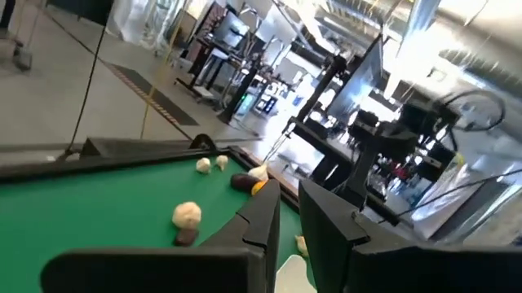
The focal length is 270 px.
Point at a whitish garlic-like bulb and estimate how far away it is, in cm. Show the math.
Location: (188, 211)
Opposite edges: (173, 215), (201, 215)
Size in pixels = 201 - 173 = 28 px
Physical size ≈ 4.4 cm
Distance = focal length * physical size / size in pixels = 270 * 4.4 / 28 = 42.4 cm
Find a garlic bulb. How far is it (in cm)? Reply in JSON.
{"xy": [222, 159], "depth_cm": 71.6}
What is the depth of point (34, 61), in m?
2.51
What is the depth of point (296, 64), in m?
4.79
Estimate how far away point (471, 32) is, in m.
3.28
